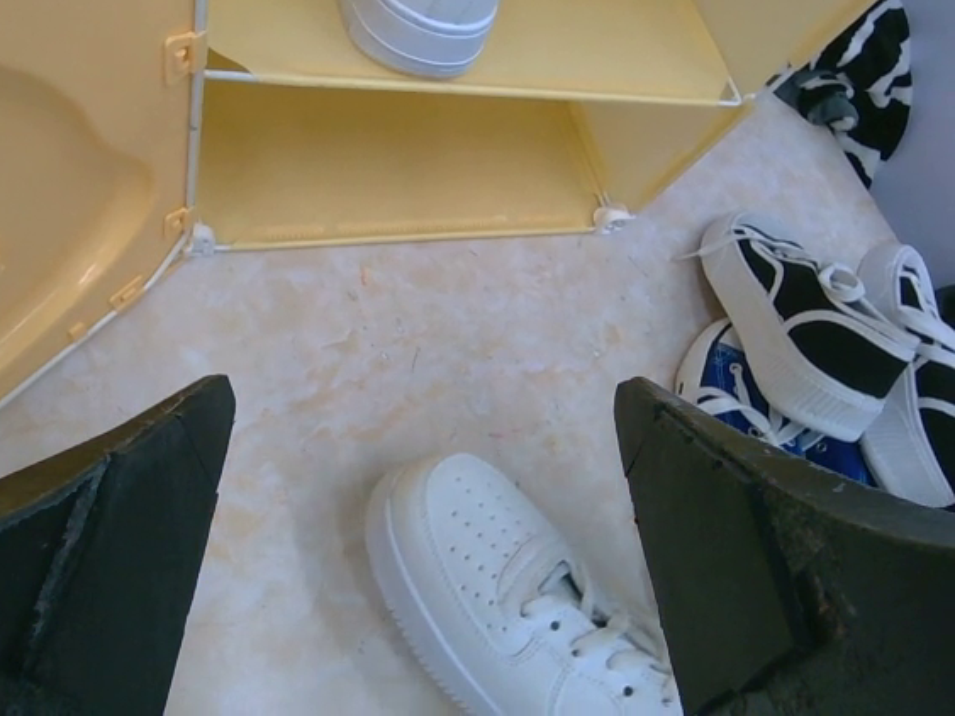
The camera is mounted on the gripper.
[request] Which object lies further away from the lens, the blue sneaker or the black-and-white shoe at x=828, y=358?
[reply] The blue sneaker
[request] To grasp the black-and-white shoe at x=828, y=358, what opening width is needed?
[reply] 100 mm
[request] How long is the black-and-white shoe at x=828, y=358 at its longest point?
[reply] 171 mm
